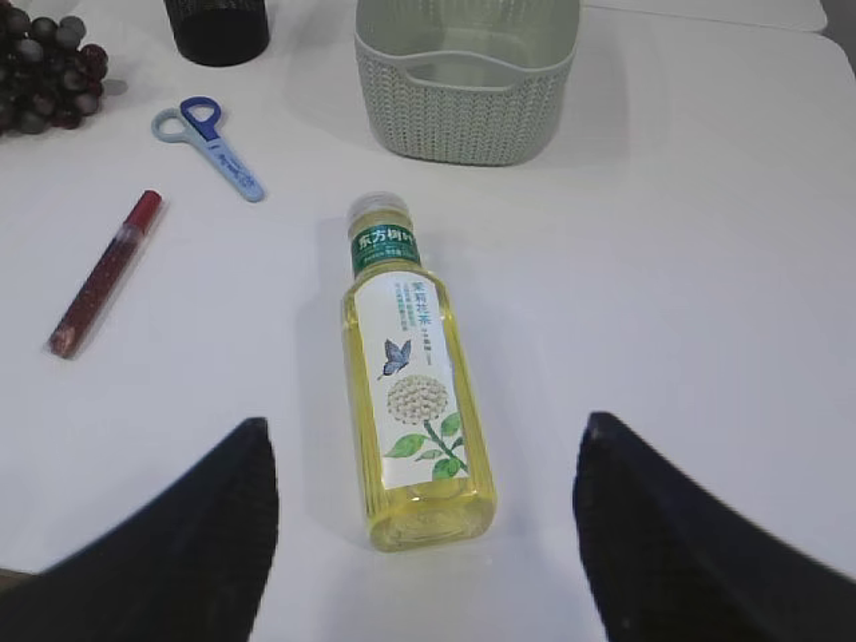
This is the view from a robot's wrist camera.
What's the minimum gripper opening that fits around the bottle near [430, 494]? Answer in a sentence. To grasp the bottle near [430, 494], the gripper must open about 57 millimeters.
